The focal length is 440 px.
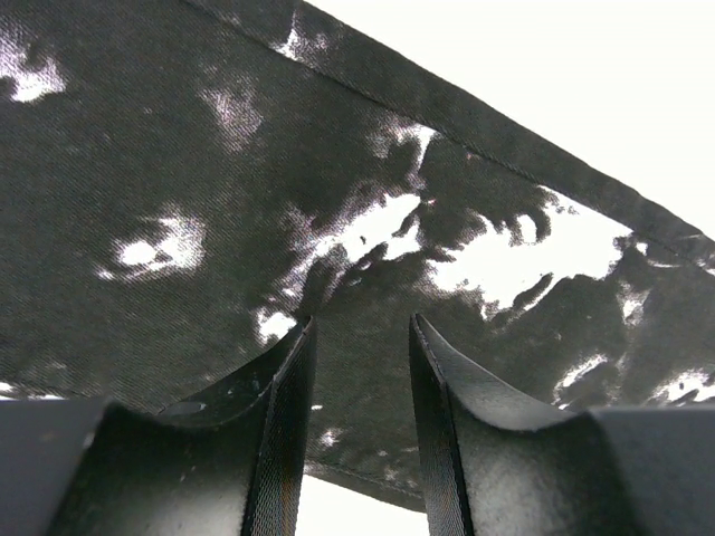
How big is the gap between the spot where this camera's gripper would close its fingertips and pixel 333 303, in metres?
0.014

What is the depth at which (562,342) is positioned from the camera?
0.186 metres

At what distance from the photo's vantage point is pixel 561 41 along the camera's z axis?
0.151 meters

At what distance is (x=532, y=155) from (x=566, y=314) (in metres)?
0.069

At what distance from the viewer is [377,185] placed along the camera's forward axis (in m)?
0.150

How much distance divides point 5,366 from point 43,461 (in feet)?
0.472

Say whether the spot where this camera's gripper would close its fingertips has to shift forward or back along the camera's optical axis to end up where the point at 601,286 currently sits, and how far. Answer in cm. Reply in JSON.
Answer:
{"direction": "forward", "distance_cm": 3.3}

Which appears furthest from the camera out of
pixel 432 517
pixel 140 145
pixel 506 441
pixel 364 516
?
pixel 364 516

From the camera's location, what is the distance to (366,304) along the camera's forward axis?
0.162 meters

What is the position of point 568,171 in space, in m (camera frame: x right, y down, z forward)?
(0.077, -0.037, 0.165)

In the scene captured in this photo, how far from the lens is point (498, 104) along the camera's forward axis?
152mm

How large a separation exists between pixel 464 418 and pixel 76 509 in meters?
0.051

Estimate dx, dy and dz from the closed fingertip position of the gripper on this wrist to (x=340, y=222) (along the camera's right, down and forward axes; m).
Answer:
(-0.006, -0.035, 0.002)

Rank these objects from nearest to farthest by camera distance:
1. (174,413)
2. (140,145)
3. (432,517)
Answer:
1. (174,413)
2. (432,517)
3. (140,145)

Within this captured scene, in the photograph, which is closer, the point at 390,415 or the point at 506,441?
the point at 506,441

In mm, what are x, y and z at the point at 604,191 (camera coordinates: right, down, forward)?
(95, -31, 171)

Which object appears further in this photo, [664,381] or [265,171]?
[664,381]

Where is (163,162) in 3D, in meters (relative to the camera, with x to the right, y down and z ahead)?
(-0.061, -0.033, 0.134)

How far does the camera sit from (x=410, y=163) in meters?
0.151

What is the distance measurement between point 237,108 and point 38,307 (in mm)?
89

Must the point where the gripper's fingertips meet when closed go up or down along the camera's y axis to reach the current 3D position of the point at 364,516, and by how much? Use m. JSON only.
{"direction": "down", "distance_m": 0.089}

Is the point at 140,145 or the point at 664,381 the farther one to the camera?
the point at 664,381

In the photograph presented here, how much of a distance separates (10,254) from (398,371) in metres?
0.135

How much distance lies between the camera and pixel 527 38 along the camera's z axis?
0.148 metres

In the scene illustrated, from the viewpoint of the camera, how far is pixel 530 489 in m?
0.047

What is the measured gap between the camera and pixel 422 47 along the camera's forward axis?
0.463ft

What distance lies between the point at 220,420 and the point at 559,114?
15.3 centimetres
